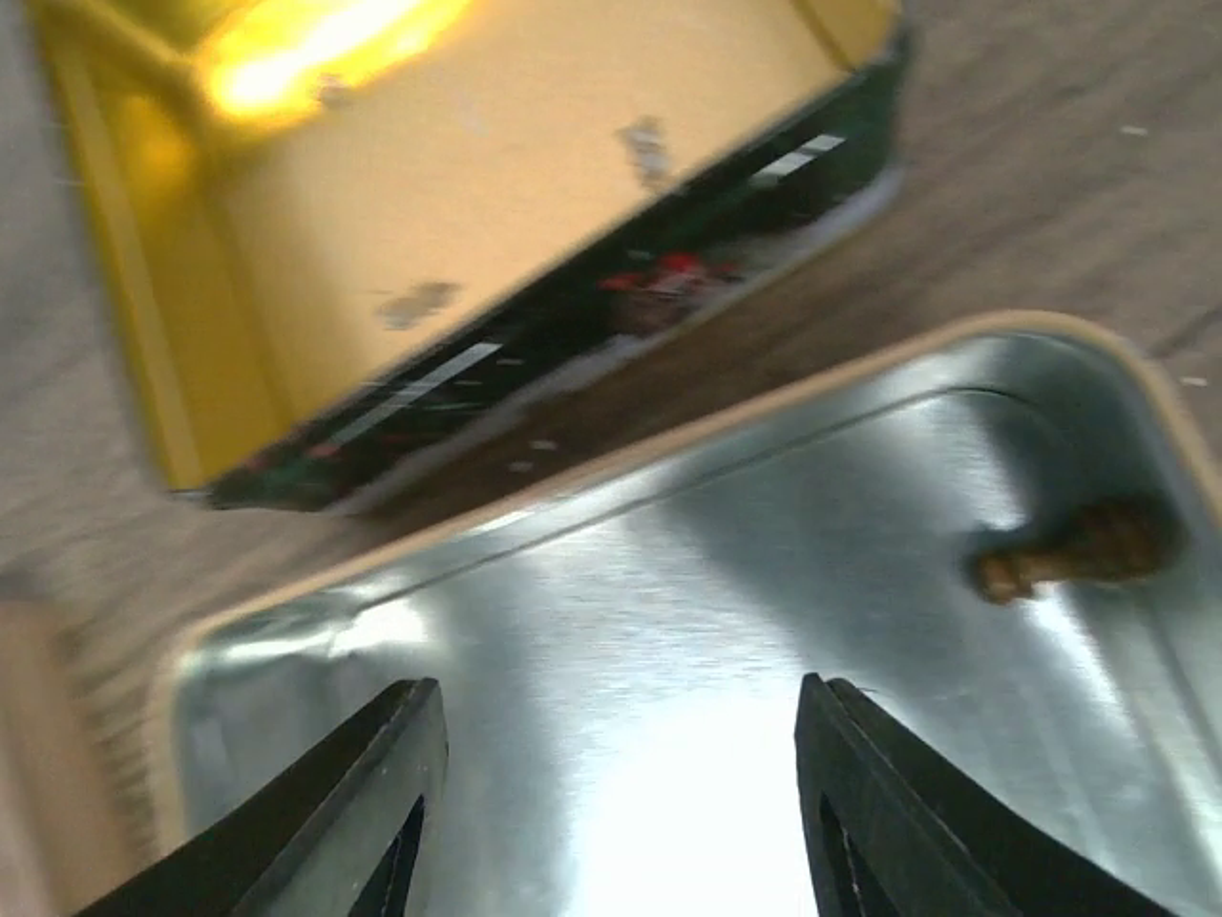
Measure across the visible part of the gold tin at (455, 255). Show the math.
Physical size ≈ 16.4 cm
Edges: (96, 255), (806, 255)
Size in pixels = 806 - 96 = 710 px
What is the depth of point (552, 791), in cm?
17.3
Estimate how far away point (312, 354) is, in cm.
21.2
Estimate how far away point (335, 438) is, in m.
0.15
